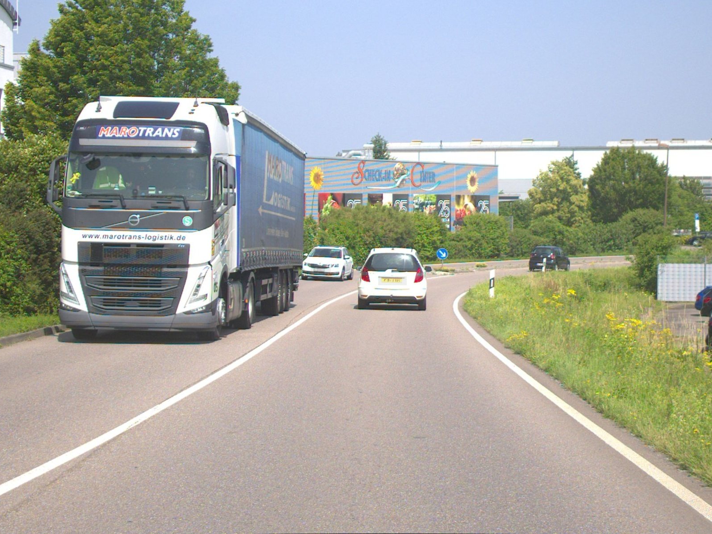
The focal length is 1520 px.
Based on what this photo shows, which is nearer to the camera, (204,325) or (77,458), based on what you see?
(77,458)

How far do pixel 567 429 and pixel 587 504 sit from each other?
385cm

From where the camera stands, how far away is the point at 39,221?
91.6 feet

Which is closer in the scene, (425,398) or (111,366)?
(425,398)

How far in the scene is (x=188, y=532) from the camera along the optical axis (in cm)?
810

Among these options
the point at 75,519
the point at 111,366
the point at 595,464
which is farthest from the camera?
the point at 111,366

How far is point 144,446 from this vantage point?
1163 cm

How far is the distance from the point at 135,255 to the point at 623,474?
14.9m

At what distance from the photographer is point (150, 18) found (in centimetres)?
4631

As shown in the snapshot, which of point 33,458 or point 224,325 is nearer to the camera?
point 33,458

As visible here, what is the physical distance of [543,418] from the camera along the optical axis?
13755mm

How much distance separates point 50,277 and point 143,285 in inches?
188

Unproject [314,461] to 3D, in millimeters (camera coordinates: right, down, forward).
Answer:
(-296, 1377, 10884)

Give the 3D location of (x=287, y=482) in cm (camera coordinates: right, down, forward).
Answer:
(-45, 139, 996)

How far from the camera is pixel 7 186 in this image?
94.5ft

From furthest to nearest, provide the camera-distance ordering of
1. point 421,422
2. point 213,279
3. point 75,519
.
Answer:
point 213,279
point 421,422
point 75,519

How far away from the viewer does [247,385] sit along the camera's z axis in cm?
1683

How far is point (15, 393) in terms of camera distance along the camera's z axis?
16.2 m

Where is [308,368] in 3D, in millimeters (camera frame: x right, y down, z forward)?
(-604, 1269, 19258)

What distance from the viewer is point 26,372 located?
61.5ft

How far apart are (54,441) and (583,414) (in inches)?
196

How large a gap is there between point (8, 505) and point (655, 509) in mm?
3800

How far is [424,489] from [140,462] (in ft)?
7.13
